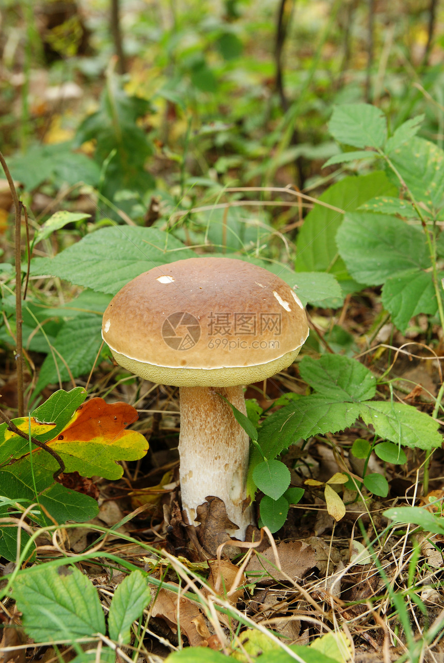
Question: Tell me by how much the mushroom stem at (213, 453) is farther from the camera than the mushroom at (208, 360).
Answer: about 6 cm

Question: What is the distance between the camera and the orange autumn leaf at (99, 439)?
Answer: about 31 cm

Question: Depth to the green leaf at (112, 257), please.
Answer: about 36 cm

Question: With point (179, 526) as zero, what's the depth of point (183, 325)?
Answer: about -6 cm

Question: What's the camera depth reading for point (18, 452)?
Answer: about 30 cm

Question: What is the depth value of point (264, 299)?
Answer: about 29 cm

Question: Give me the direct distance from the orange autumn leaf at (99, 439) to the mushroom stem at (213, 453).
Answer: about 6 cm

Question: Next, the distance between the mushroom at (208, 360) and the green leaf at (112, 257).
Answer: about 13 cm

